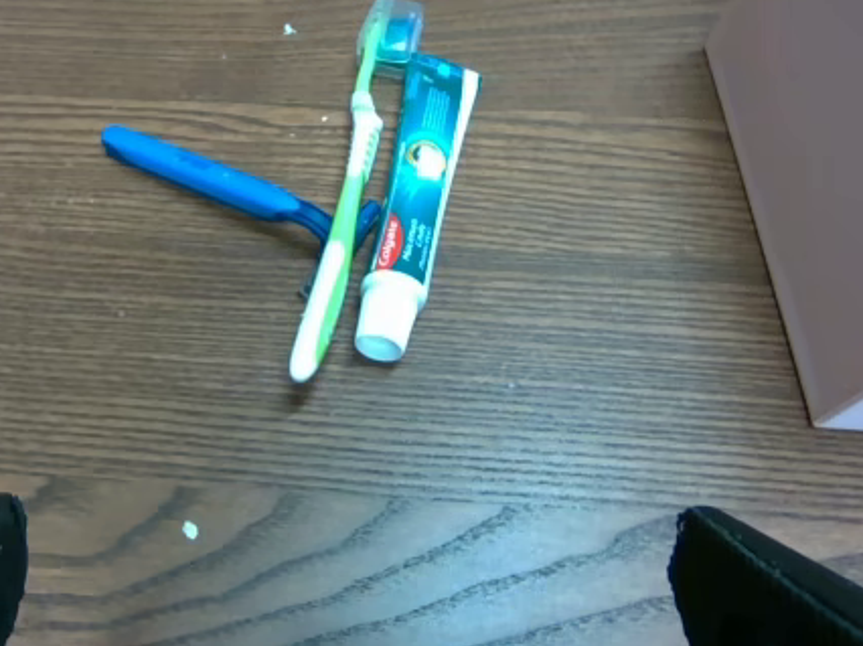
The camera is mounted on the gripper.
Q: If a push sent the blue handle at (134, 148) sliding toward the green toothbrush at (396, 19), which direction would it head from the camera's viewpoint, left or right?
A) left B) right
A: B) right
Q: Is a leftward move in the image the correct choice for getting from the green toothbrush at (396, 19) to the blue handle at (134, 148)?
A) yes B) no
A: A) yes
